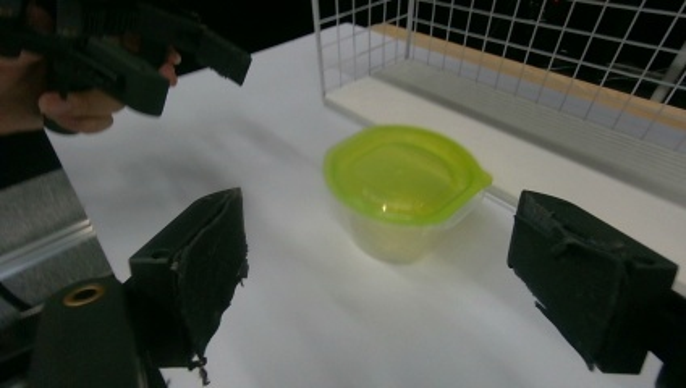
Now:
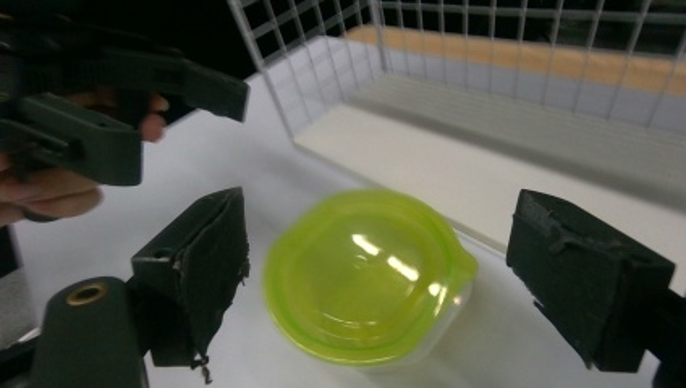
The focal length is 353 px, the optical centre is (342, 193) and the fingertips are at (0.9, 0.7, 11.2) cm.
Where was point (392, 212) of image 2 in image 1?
[426, 145]
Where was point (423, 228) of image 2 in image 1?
[451, 158]
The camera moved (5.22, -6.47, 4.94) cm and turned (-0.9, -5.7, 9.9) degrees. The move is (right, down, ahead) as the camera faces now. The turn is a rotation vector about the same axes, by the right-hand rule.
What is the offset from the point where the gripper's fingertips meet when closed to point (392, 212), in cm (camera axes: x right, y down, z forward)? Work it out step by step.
In image 1: (426, 145)
Lens distortion: small
Without the rotation = (426, 145) rotated by (0.9, 5.7, -9.9) degrees = (454, 121)
Parallax in y = 121 - 212 = -91 px
Pixels from centre = 121 - 193 = -72 px
Depth = (focal length * move down - pixels from centre * move ahead) / parallax = (353 * (-6.47) - (-72) * 4.94) / (-91) = (-2283.91 - (-355.68)) / (-91) = -1928.23 / (-91) = 21.2 cm
Right of the camera = (x - centre x) * depth / focal length = (392 - 342) * 21.2 / 353 = 3.0 cm
Down from the camera = (y - centre y) * depth / focal length = (212 - 193) * 21.2 / 353 = 1.1 cm
Offset = (right, down, depth) - fingertips = (3.0, 1.1, 21.2) - (0.9, 0.7, 11.2) = (2.1, 0.4, 10.0) cm
Would closing now pinch that exact spot? no
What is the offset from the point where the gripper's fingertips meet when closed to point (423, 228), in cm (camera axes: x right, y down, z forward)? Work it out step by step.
In image 1: (451, 158)
Lens distortion: small
Without the rotation = (451, 158) rotated by (0.9, 5.7, -9.9) degrees = (482, 129)
Parallax in y = 129 - 228 = -99 px
Pixels from centre = 129 - 193 = -64 px
Depth = (focal length * move down - pixels from centre * move ahead) / parallax = (353 * (-6.47) - (-64) * 4.94) / (-99) = (-2283.91 - (-316.16)) / (-99) = -1967.75 / (-99) = 19.9 cm
Right of the camera = (x - centre x) * depth / focal length = (423 - 342) * 19.9 / 353 = 4.6 cm
Down from the camera = (y - centre y) * depth / focal length = (228 - 193) * 19.9 / 353 = 2.0 cm
Offset = (right, down, depth) - fingertips = (4.6, 2.0, 19.9) - (0.9, 0.7, 11.2) = (3.7, 1.3, 8.7) cm
Would closing now pinch that exact spot? no
